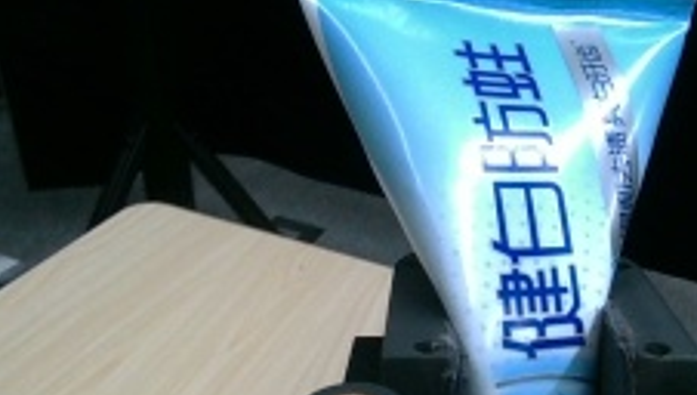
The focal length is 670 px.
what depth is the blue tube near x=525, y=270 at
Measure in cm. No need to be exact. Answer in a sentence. The blue tube near x=525, y=270 appears at a camera distance of 8 centimeters.
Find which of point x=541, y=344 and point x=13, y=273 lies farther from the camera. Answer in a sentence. Checking point x=541, y=344 against point x=13, y=273, the farther from the camera turns out to be point x=13, y=273.
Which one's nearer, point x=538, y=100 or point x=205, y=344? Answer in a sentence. Measured from the camera, the closer of point x=538, y=100 and point x=205, y=344 is point x=538, y=100.
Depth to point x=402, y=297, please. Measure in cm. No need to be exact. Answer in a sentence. Relative to the camera, point x=402, y=297 sits at a depth of 9 centimeters.
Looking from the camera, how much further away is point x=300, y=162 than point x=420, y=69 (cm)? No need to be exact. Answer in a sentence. The front-to-back separation from point x=420, y=69 back to point x=300, y=162 is 152 centimeters.
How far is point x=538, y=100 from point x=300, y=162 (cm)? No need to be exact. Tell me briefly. Straight-line distance, point x=538, y=100 to point x=300, y=162: 153 centimeters.
